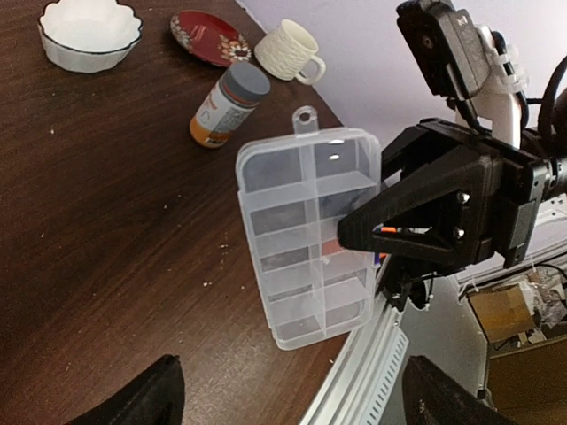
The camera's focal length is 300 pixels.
Which side of the frame should the arm head for if it wants to avoid the white bowl near (87, 34): left or right?
Right.
Looking at this photo's reflection in a mirror, which side of the picture is the white bowl near (87, 34) on, left or right?
Right.
